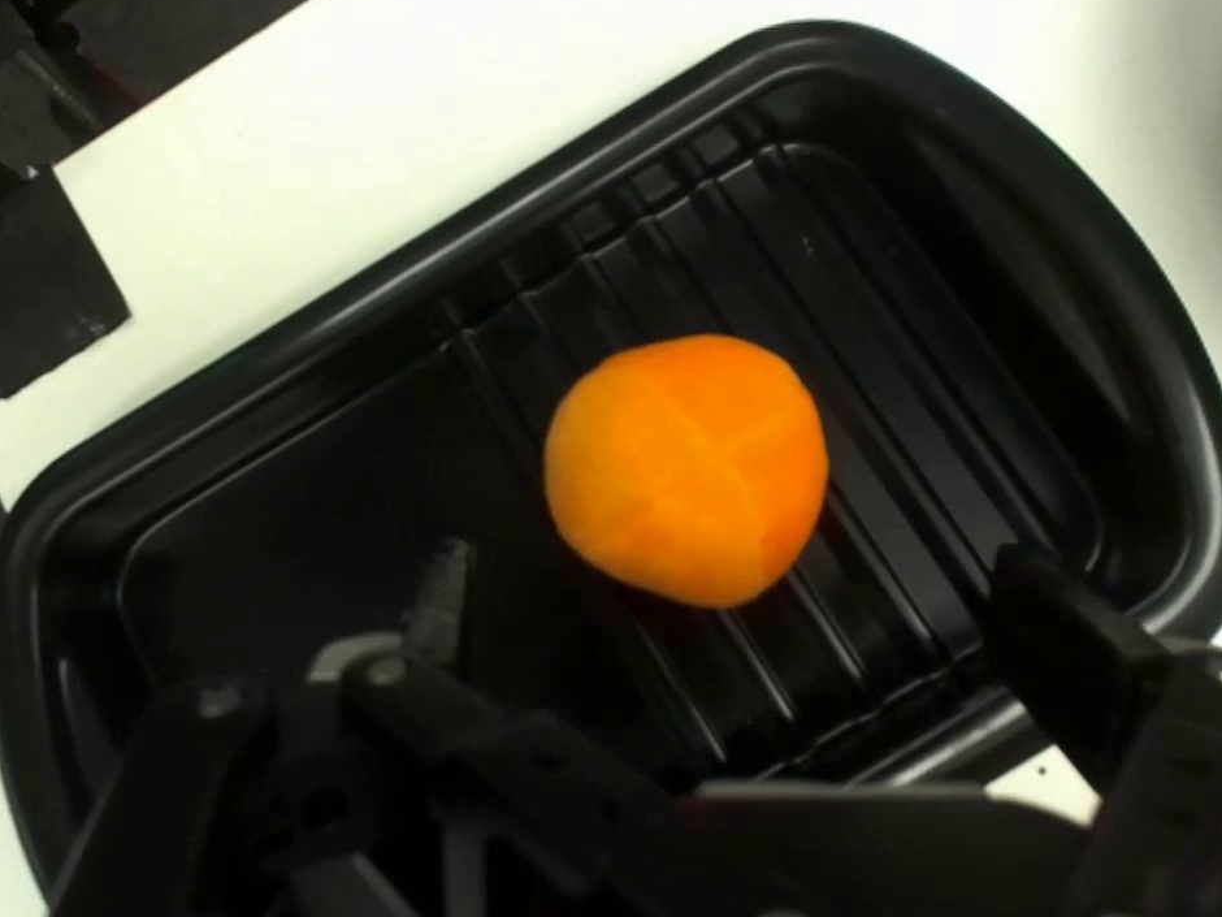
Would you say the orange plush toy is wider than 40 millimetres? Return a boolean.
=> True
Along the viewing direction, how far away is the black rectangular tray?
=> 207 millimetres.
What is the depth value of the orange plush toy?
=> 175 millimetres.
